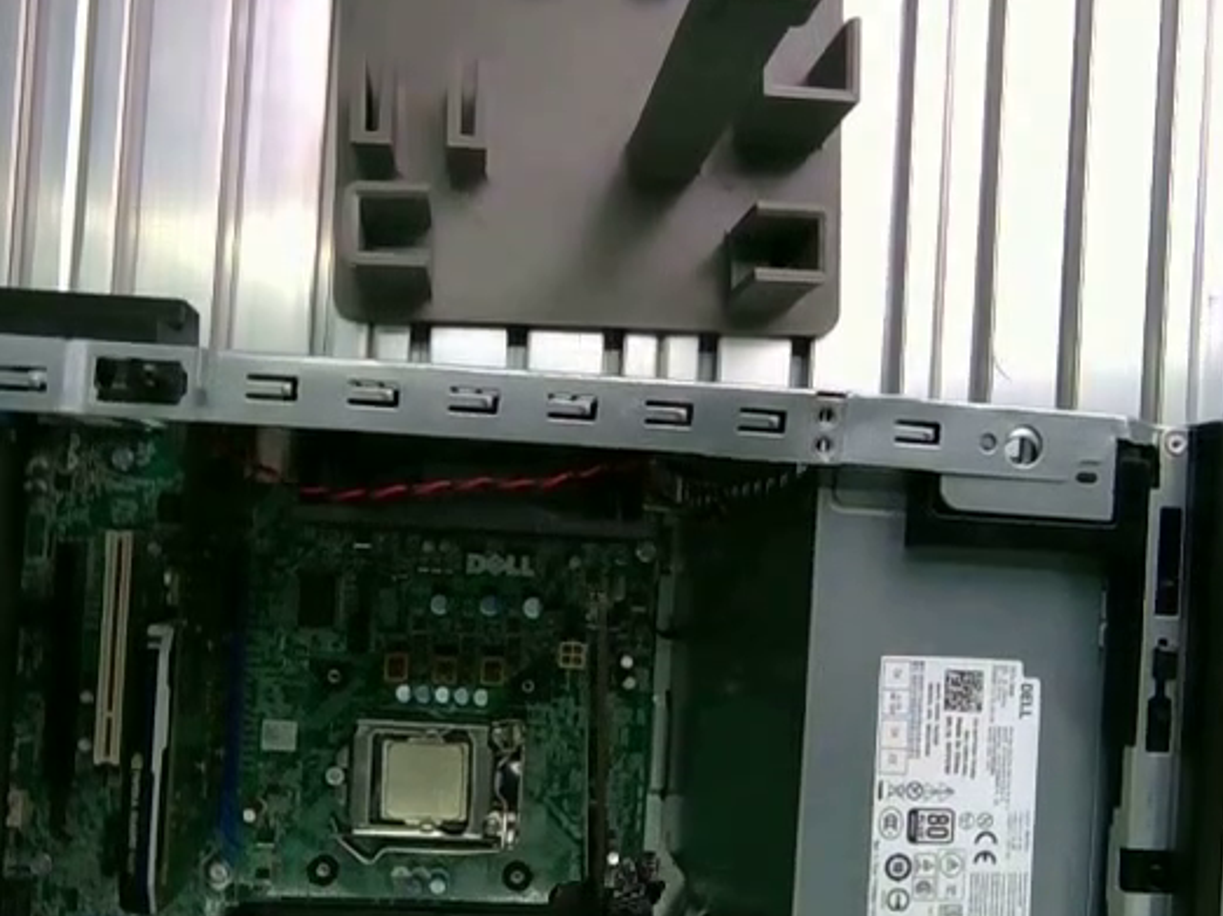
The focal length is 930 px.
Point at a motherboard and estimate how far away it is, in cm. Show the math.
Position in the image: (305, 713)
Edges: (12, 747), (647, 797)
Size in the image = √((647 - 12)² + (797 - 747)²) = 637 px
True size ≈ 24.3 cm
Distance from the camera = focal length · true size / size in the image = 930 · 24.3 / 637 = 35.5 cm
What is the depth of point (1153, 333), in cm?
39.9
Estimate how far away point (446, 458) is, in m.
0.22
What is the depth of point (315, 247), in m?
0.37
